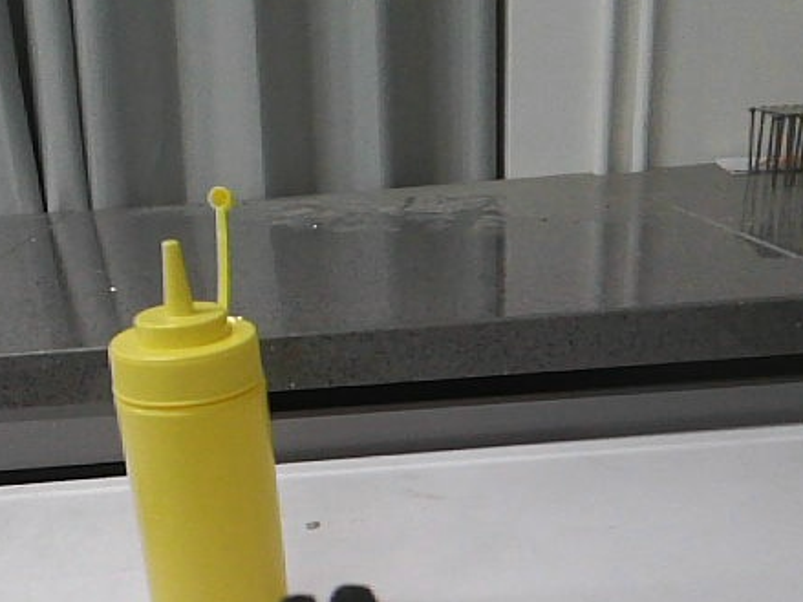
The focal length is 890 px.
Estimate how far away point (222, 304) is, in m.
0.358
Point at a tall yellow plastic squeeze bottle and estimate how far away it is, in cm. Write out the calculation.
Position in the image: (187, 361)
Edges: (126, 460), (269, 436)
Apparent span = √((269 − 126)² + (460 − 436)²) = 145 px
Actual span ≈ 5.8 cm
Distance = focal length × actual span / apparent span = 890 × 5.8 / 145 = 35.6 cm
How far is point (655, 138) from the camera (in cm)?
107.9
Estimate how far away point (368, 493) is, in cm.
56.0
